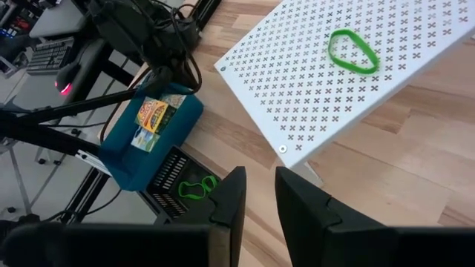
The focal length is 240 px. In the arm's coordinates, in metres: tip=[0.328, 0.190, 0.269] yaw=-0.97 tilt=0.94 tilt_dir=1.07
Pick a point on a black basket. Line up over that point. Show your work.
Black basket: pixel (174, 178)
Spot straight below the gripper: (356, 224)
Offset right in the image: about -0.323 m
Offset up in the image: about 0.103 m
Image right, in the arm's axes = (cos(yaw), sin(yaw)) = (cos(-0.97), sin(-0.97)) = (0.565, -0.825)
Image up, in the arm's axes = (-sin(yaw), cos(yaw)) = (0.825, 0.565)
Move = offset right * image right + offset up * image up = -0.323 * (0.565, -0.825) + 0.103 * (0.825, 0.565) = (-0.098, 0.325) m
Target = tip + move = (0.328, 0.190) + (-0.098, 0.325) = (0.230, 0.515) m
Distance to move = sqrt((-0.098)^2 + 0.325^2) = 0.339 m
Lined up to begin with (within 0.02 m)? 0.339 >= 0.02, so no
